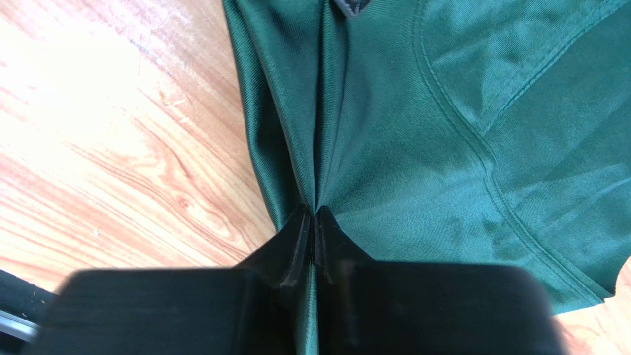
| lens-to-napkin at (444, 170) distance (cm) | 17.4 |
| lens-to-surface at (445, 178) distance (cm) | 17.6 |
| the surface at (208, 234) vs the surface at (406, 299) nearer | surface at (406, 299) |
